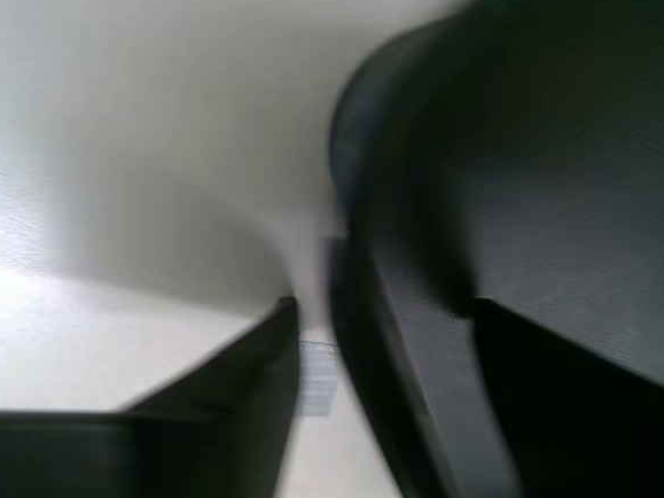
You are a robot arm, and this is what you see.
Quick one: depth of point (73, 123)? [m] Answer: 0.086 meters
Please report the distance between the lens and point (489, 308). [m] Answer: 0.097 meters
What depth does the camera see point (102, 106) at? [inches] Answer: 3.4 inches
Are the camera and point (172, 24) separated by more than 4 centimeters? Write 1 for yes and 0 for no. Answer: 1
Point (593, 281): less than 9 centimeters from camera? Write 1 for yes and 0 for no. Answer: 0
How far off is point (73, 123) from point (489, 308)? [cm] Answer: 9.1 centimeters
